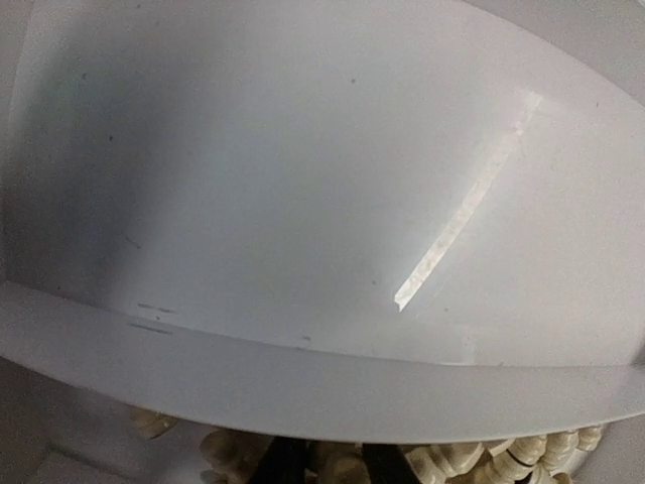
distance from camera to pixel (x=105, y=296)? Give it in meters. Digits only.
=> 0.078
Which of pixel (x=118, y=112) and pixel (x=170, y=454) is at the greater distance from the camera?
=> pixel (x=170, y=454)
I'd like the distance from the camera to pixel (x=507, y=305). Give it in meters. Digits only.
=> 0.088
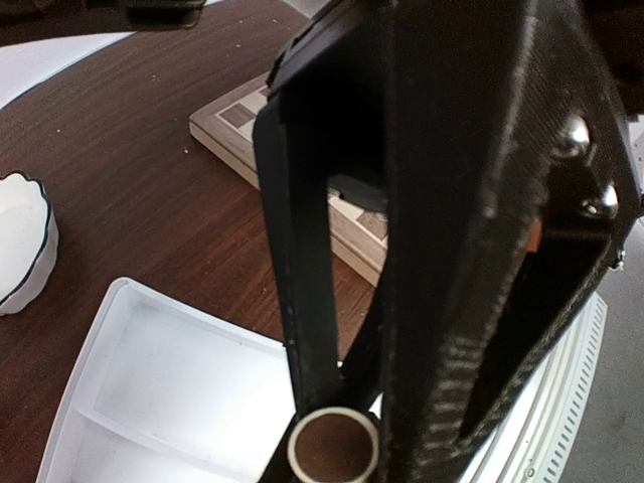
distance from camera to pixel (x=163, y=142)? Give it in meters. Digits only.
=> 0.324
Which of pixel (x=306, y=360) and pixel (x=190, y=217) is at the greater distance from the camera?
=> pixel (x=190, y=217)
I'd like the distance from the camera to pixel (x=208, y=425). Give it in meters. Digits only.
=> 0.221
